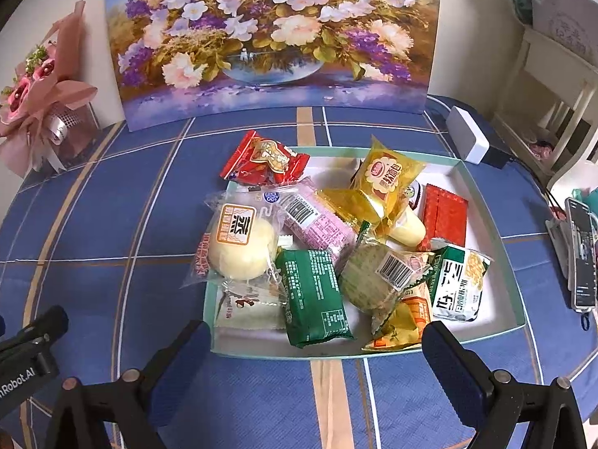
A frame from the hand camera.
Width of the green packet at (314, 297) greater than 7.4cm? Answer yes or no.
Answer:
No
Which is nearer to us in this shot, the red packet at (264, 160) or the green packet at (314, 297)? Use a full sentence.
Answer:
Of the green packet at (314, 297) and the red packet at (264, 160), the one nearer the lens is the green packet.
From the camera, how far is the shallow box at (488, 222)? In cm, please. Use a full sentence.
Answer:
From the viewpoint of this photo, the shallow box at (488, 222) is 24.9cm away.
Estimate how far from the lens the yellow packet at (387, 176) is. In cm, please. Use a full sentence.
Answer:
The yellow packet at (387, 176) has a depth from the camera of 21.2cm.
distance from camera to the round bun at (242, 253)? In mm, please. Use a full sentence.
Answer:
The round bun at (242, 253) sits 177mm from the camera.
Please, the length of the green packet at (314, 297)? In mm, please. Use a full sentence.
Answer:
The longest measurement of the green packet at (314, 297) is around 73mm.
